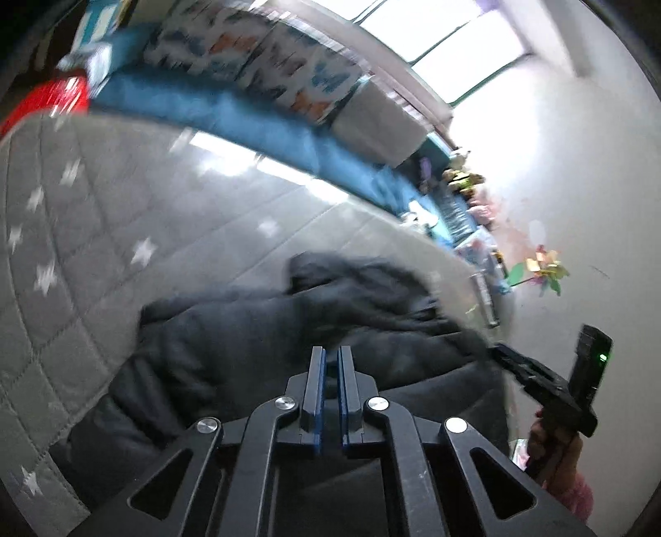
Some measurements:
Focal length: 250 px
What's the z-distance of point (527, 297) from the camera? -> Maybe 1.57 metres.
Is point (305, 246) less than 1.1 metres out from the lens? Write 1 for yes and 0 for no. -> 1
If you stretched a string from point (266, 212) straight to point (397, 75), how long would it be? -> Around 2.89 metres, point to point.
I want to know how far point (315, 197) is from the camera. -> Around 0.53 metres.
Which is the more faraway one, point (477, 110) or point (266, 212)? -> The more distant is point (477, 110).
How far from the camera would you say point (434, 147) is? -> It's roughly 2.12 metres from the lens.
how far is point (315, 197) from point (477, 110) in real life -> Roughly 3.42 metres in a straight line.
